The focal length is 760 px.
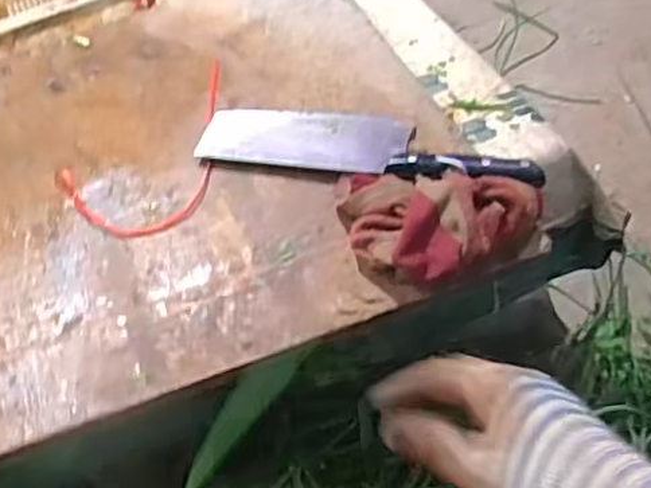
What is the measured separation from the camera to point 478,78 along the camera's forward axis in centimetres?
74.2

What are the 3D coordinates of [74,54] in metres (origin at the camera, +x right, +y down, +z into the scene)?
(-0.259, -0.196, 0.773)

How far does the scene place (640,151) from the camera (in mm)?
1241

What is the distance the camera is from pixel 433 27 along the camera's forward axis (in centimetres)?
80.3

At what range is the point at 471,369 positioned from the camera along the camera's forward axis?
0.384 metres

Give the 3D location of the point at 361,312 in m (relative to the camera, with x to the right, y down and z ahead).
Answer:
(0.025, 0.048, 0.549)

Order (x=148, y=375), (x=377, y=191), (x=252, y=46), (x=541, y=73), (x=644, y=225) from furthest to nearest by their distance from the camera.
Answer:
(x=541, y=73) > (x=644, y=225) > (x=252, y=46) > (x=377, y=191) > (x=148, y=375)

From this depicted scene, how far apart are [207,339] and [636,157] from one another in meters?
0.930

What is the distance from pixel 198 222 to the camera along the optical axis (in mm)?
616

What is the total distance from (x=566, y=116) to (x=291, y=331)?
94.1 cm

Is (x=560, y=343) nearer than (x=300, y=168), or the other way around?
(x=300, y=168)

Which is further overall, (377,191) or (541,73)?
(541,73)

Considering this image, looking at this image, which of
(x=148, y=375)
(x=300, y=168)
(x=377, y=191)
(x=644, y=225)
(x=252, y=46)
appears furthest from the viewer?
(x=644, y=225)

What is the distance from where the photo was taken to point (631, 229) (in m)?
1.121

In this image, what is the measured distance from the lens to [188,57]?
0.765 meters

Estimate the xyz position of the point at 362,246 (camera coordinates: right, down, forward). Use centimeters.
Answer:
(2.7, 0.2, 56.5)

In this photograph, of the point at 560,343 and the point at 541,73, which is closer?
the point at 560,343

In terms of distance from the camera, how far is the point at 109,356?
53.5cm

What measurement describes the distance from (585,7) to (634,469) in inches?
53.51

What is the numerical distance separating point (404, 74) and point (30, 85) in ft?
1.208

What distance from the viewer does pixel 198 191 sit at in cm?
64.0

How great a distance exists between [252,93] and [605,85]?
843 mm

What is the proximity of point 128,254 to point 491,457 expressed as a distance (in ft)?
1.144
